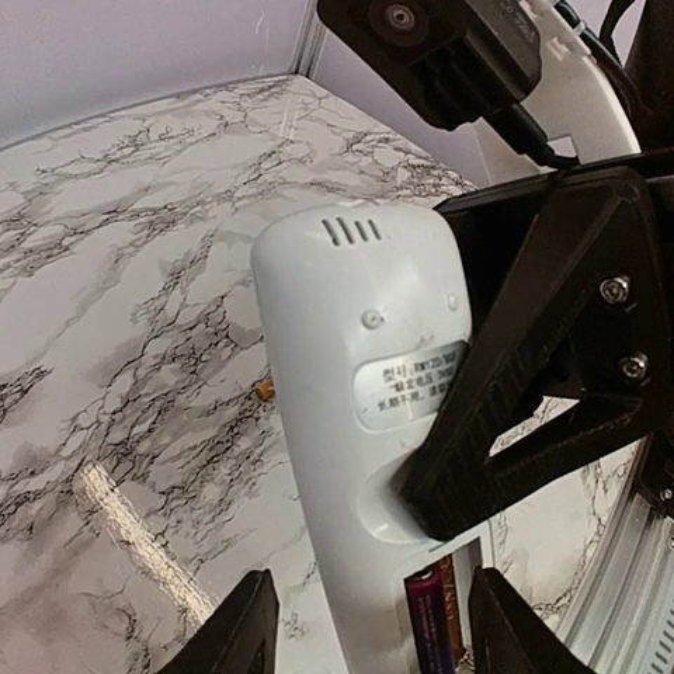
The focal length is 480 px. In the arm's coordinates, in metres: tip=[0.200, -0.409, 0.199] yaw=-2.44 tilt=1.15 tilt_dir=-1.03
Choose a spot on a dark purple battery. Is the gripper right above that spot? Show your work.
Dark purple battery: at (426, 600)
Going straight down, the gripper lands at: (373, 593)
Gap right in the image ~ 0.012 m
Gap up in the image ~ -0.002 m
Image right, in the arm's axes = (cos(yaw), sin(yaw)) = (cos(-2.44), sin(-2.44)) = (-0.764, -0.645)
Image up, in the arm's axes = (-sin(yaw), cos(yaw)) = (0.645, -0.764)
Move = gap right * image right + gap up * image up = 0.012 * (-0.764, -0.645) + (-0.002) * (0.645, -0.764) = (-0.010, -0.006) m
Goal = tip + move = (0.200, -0.409) + (-0.010, -0.006) = (0.190, -0.415) m
Distance to move = sqrt((-0.010)**2 + (-0.006)**2) = 0.012 m
Lined up (within 0.02 m)? 0.012 < 0.02, so yes
